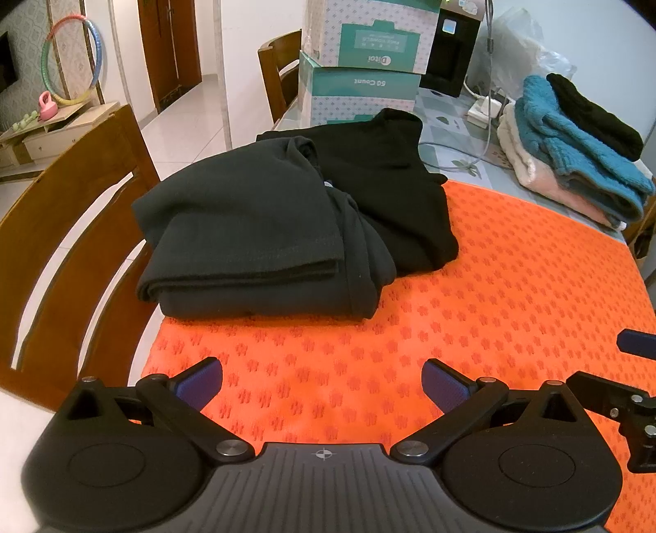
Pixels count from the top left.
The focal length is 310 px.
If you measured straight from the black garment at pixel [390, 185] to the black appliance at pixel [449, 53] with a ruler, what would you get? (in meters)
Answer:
Roughly 0.667 metres
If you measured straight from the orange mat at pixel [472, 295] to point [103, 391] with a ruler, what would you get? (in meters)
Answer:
Roughly 0.345 metres
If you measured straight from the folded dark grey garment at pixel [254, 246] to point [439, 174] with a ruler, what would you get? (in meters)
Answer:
Roughly 0.275 metres
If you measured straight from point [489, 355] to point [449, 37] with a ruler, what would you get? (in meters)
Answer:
Roughly 0.829 metres
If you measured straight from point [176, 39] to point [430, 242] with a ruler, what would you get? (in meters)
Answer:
Roughly 3.714 metres
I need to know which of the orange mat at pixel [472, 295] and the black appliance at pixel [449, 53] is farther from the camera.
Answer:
The black appliance
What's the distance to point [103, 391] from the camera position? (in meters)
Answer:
Roughly 0.073 metres
